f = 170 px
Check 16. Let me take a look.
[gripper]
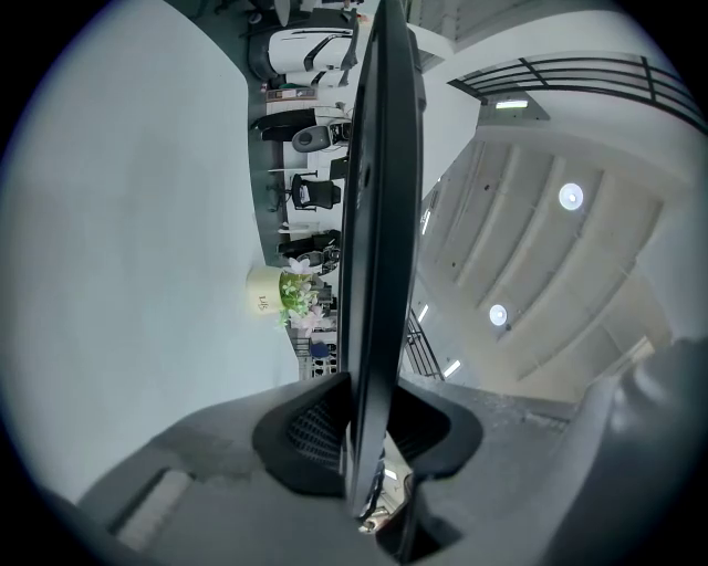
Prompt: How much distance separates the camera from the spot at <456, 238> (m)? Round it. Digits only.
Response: 5.6

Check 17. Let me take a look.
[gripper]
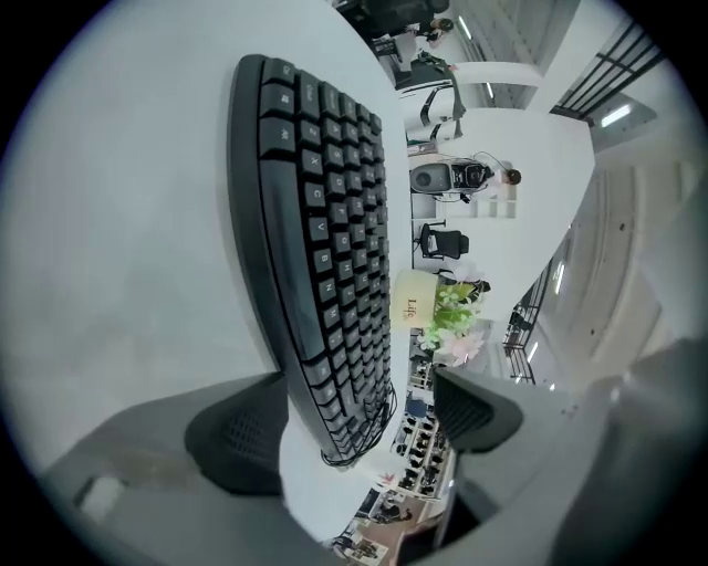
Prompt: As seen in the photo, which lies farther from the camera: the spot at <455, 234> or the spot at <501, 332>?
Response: spot at <501, 332>

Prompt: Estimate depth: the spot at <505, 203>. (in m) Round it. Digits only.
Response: 1.9

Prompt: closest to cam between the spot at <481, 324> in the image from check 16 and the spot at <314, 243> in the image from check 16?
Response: spot at <314, 243> in the image from check 16

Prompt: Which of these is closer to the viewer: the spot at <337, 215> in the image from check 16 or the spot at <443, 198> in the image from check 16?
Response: spot at <337, 215> in the image from check 16

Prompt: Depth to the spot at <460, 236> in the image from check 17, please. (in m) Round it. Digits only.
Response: 2.4

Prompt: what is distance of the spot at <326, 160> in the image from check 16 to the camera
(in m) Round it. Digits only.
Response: 2.3

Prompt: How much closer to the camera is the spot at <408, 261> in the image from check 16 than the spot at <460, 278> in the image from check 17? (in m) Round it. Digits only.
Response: 2.7

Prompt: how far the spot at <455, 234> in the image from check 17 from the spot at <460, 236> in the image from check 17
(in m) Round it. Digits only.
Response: 0.1

